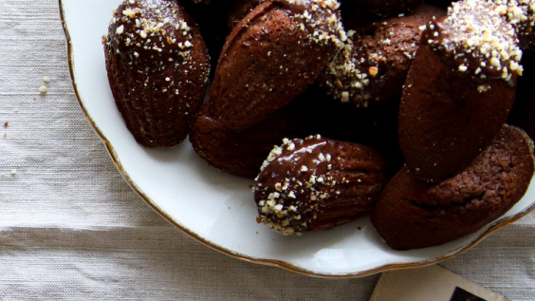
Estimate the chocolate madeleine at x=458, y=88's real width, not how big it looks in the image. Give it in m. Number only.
0.039
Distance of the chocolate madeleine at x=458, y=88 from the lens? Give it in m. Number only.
0.362
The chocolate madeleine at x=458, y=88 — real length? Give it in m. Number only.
0.068
